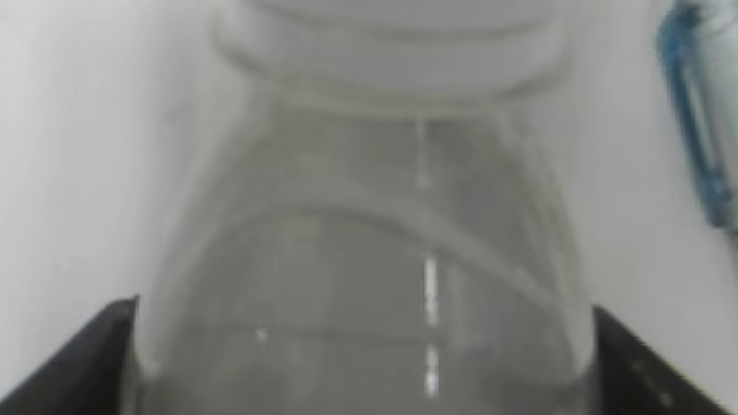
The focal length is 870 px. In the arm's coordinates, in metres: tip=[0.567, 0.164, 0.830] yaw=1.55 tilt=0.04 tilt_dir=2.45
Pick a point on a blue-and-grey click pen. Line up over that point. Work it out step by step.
Blue-and-grey click pen: pixel (712, 54)
Going straight down, the gripper lands at: (340, 210)
Gap right in the image ≈ 0.062 m
Gap up in the image ≈ 0.033 m
Image right, in the arm's axes = (cos(yaw), sin(yaw)) = (cos(1.55), sin(1.55)) = (0.021, 1.000)
Image up, in the arm's axes = (-sin(yaw), cos(yaw)) = (-1.000, 0.021)
Move = gap right × image right + gap up × image up = 0.062 × (0.021, 1.000) + 0.033 × (-1.000, 0.021) = (-0.032, 0.063) m
Target = tip + move = (0.567, 0.164) + (-0.032, 0.063) = (0.535, 0.227) m
Distance to move = √((-0.032)² + 0.063²) = 0.071 m
Lined up already (within 0.02 m)? 0.071 ≥ 0.02, so no
